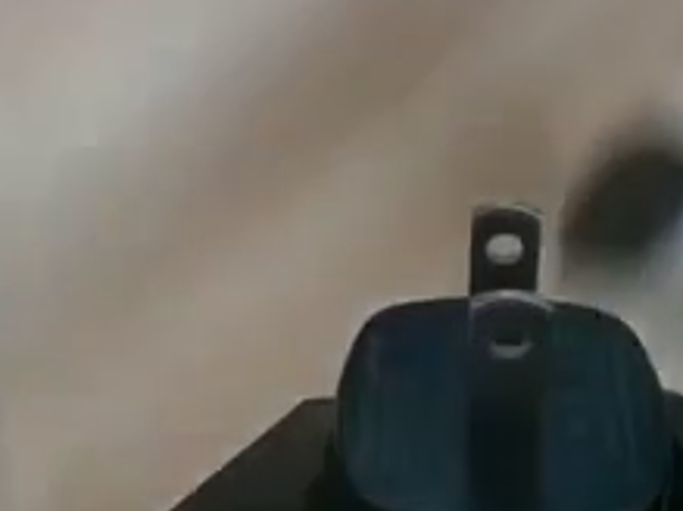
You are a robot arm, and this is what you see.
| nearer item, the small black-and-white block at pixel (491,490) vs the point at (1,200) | the small black-and-white block at pixel (491,490) |
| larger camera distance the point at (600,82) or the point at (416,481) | the point at (600,82) |
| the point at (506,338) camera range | 90 mm |
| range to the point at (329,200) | 246 mm |
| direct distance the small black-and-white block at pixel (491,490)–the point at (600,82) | 238 mm |
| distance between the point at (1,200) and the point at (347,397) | 144 mm |
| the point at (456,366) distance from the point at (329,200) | 159 mm |
